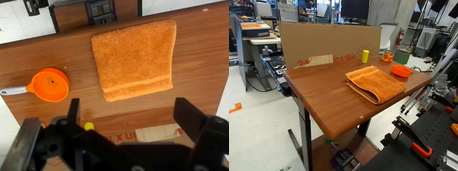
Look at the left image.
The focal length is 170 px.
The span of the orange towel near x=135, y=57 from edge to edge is 7 inches.
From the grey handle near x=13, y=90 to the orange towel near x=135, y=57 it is 12 inches.
